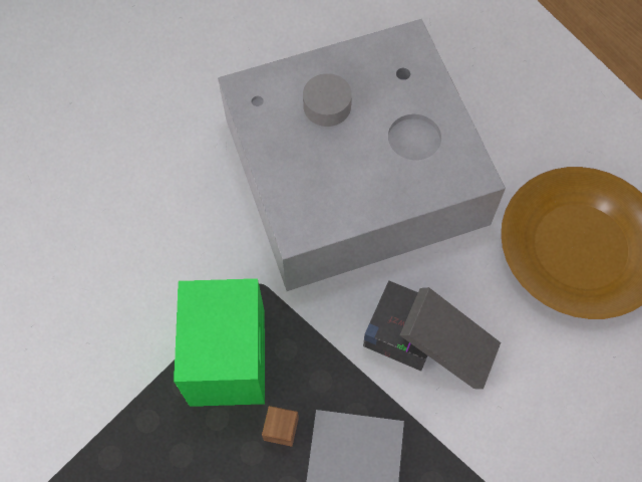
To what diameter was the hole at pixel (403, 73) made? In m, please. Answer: About 0.013 meters
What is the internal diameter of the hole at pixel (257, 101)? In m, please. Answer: About 0.011 meters
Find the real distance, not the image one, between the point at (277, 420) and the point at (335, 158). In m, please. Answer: About 0.218 meters
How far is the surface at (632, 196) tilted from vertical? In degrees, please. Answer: About 72°
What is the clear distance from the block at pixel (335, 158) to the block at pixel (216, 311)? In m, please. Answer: About 0.026 meters
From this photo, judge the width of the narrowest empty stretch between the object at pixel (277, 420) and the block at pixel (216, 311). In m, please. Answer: About 0.008 meters
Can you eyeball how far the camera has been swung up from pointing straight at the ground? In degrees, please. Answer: About 24°
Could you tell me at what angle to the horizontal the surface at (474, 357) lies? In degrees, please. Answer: About 37°
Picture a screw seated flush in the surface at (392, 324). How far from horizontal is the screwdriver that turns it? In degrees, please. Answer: About 90°
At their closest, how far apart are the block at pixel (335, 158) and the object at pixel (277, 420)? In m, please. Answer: About 0.105 meters
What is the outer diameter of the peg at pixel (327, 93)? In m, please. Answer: About 0.041 meters
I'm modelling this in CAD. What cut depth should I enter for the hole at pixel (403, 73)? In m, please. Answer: About 0.015 meters
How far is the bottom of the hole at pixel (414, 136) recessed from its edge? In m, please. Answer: About 0.007 meters
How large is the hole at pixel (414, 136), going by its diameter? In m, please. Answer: About 0.045 meters
